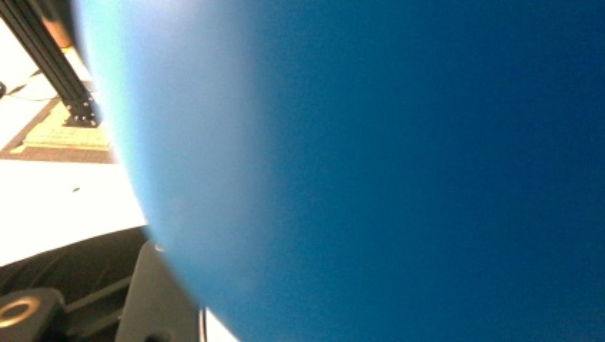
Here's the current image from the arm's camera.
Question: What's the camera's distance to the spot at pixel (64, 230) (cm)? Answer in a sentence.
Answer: In this image, the depth of the spot at pixel (64, 230) is roughly 106.3 centimeters.

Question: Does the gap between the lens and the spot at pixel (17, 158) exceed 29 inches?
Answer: Yes

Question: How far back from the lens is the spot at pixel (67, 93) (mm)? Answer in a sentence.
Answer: From where the picture was taken, the spot at pixel (67, 93) is about 1433 millimeters away.

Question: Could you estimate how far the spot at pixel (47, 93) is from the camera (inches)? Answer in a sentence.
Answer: The spot at pixel (47, 93) sits 64.1 inches from the camera.

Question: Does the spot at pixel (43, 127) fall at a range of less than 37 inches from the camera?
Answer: No

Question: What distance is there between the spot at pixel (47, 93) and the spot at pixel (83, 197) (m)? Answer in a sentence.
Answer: As the crow flies, the spot at pixel (47, 93) to the spot at pixel (83, 197) is 0.857 meters.

